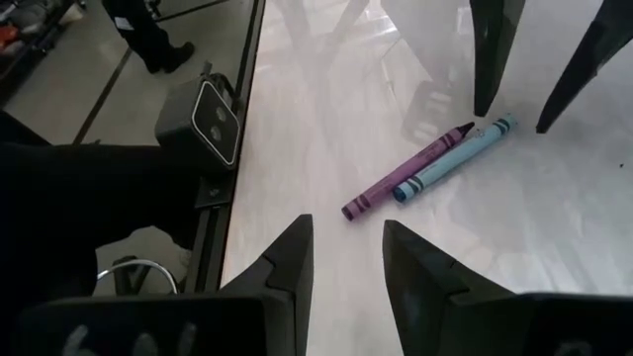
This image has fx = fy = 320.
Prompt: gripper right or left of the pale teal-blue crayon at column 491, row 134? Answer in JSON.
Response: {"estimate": "left"}

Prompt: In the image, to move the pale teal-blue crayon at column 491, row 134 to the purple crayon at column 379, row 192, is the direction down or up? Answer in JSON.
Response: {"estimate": "down"}

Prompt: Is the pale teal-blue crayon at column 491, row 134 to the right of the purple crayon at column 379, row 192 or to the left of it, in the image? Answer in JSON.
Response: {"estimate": "right"}

